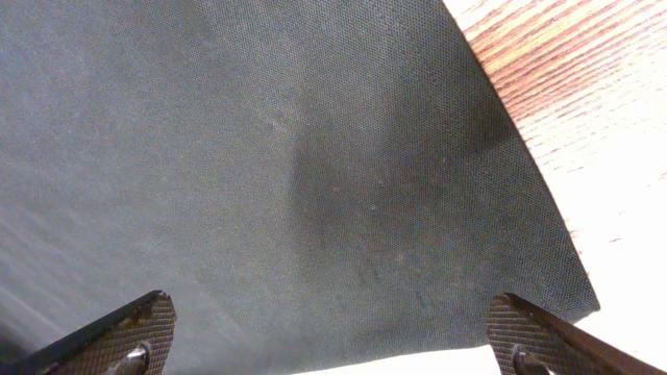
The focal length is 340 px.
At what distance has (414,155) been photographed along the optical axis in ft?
0.46

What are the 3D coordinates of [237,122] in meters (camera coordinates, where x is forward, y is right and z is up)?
(0.155, -0.043, 0.029)

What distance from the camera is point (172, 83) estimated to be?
15.5cm

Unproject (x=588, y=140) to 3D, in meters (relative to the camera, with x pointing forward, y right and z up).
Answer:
(0.119, 0.091, 0.016)

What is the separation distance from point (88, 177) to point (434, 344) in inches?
8.67

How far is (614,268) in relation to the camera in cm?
13.7

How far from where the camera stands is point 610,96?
111 millimetres

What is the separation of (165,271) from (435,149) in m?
0.18

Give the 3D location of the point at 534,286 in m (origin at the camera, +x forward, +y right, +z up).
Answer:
(0.150, 0.091, -0.045)

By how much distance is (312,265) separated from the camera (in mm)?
181

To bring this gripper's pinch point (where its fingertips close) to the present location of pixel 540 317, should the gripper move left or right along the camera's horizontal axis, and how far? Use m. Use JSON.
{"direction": "right", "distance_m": 0.047}

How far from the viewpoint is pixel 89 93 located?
17.1cm

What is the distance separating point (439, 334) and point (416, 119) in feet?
0.38

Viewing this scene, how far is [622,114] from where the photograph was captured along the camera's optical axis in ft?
0.37

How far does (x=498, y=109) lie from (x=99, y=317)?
315 mm

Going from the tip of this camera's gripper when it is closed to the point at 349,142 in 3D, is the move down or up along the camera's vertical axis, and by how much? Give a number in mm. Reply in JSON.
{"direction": "up", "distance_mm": 54}

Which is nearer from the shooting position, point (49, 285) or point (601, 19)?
point (601, 19)

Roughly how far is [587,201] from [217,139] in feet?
0.52

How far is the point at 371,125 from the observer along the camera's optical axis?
0.14 metres

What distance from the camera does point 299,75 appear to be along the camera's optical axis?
0.14m

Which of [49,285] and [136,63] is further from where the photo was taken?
[49,285]

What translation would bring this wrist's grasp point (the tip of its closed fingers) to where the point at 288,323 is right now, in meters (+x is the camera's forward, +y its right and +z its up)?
(0.112, -0.026, -0.049)

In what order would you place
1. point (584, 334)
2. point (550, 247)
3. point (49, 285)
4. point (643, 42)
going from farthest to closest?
point (49, 285) → point (550, 247) → point (643, 42) → point (584, 334)

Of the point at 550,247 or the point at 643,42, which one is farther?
the point at 550,247

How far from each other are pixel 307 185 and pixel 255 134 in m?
0.03

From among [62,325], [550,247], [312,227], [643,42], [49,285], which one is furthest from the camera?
[62,325]

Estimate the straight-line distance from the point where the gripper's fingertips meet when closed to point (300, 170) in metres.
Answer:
0.08
